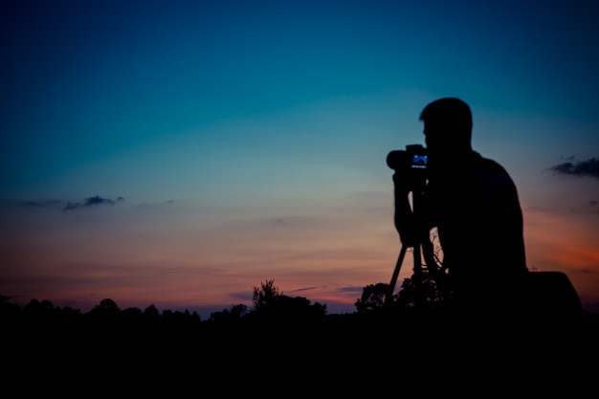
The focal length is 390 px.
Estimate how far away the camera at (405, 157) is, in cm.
290.4
